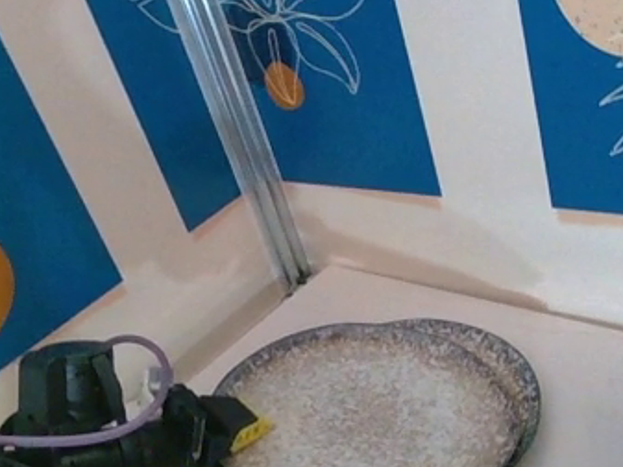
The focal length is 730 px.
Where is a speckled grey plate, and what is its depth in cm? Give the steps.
Location: (403, 418)
Endpoints: (275, 430), (538, 414)
Apparent size = sqrt((538 - 275)**2 + (430 - 414)**2) = 263 px
Actual size ~ 23.1 cm
Distance from the camera = focal length * actual size / apparent size = 730 * 23.1 / 263 = 64.1 cm
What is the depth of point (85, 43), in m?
0.794
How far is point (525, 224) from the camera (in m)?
0.724
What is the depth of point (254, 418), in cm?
63.4
